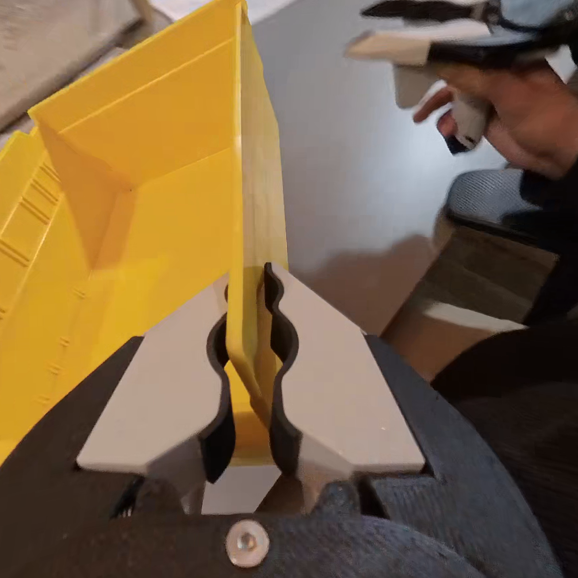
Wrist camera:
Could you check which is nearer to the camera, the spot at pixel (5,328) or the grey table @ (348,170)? The spot at pixel (5,328).
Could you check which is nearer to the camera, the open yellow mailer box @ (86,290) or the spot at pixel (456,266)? The open yellow mailer box @ (86,290).
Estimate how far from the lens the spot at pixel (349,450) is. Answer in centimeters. 6.7 centimeters from the camera.
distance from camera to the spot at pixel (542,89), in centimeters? About 29.6 centimeters.
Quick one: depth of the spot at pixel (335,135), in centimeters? 50.0 centimeters, roughly.
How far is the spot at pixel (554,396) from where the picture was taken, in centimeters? Around 29.7 centimeters.
